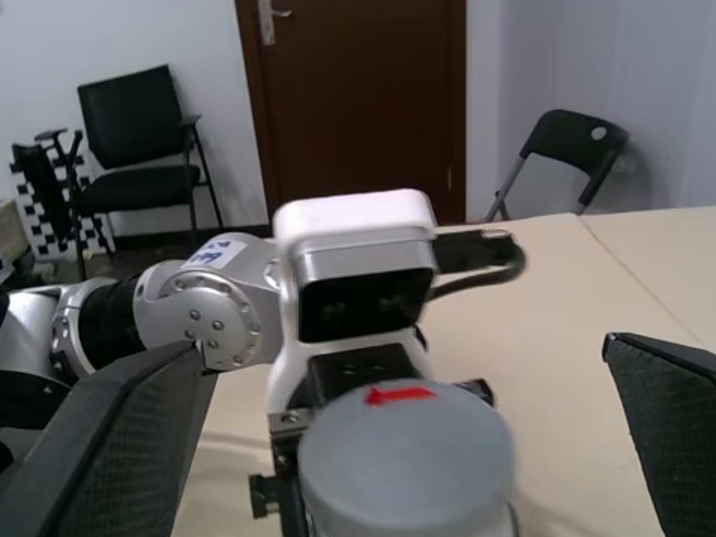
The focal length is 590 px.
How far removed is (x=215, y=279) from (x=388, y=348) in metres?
0.11

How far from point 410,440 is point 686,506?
58 millimetres

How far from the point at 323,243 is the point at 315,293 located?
0.01 meters

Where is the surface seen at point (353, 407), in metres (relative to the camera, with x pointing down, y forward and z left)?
(0.033, 0.138, 0.001)

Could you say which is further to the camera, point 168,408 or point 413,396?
point 413,396

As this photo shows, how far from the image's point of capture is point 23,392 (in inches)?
12.07

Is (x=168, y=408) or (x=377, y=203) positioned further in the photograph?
(x=377, y=203)

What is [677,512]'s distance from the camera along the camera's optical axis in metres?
0.08

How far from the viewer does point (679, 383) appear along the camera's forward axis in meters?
0.08

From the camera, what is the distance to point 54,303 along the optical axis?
1.072 feet

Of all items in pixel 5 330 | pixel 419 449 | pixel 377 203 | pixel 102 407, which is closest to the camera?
pixel 102 407

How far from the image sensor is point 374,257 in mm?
170

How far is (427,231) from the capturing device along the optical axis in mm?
176

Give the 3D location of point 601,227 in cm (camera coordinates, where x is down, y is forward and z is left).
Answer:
(-4.8, 69.1, -28.4)

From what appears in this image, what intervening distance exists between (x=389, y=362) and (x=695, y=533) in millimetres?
127

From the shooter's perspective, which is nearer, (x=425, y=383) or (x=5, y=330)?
(x=425, y=383)

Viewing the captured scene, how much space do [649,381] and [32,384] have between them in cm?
31.1

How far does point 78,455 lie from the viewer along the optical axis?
0.199 feet

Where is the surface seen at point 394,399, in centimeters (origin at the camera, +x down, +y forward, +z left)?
(3.1, 14.0, -0.9)

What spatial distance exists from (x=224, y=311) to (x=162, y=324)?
0.04 m

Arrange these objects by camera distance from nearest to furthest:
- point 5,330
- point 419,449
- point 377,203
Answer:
point 419,449 → point 377,203 → point 5,330

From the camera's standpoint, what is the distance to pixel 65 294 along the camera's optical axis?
1.057 feet

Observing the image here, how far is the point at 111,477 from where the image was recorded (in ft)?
0.21
